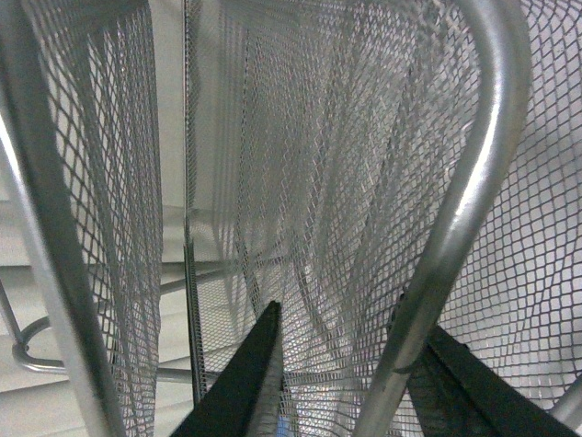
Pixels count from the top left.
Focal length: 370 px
Tell me the distance from the viewpoint to pixel (509, 17). Tell me briefly.
Answer: That's 64 mm.
How far is pixel (58, 409) from where the picture was taken? Tell me briefly.
Answer: The camera is 468 mm from pixel (58, 409).
Is pixel (416, 402) nearer than 30 mm to the camera or not? (yes/no)
Answer: No
